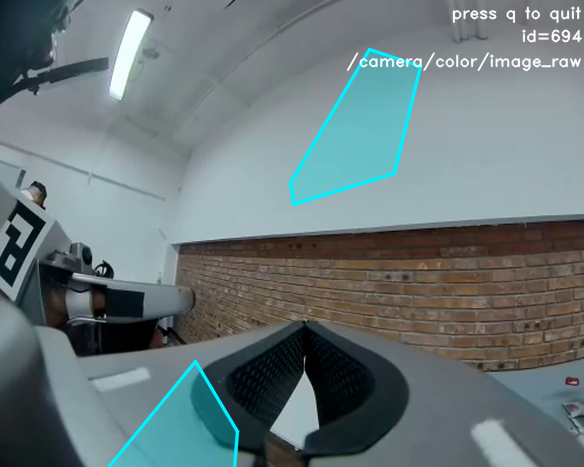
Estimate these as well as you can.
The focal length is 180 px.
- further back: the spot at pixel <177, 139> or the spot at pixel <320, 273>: spot at pixel <177, 139>
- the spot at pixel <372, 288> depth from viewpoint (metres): 0.809
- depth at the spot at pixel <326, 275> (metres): 0.985
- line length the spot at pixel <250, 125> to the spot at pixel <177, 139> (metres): 1.768
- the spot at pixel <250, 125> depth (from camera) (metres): 1.718
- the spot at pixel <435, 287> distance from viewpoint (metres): 0.627
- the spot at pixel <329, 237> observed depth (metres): 1.031
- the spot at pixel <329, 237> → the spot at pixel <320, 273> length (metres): 0.222
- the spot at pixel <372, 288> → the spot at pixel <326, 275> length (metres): 0.272
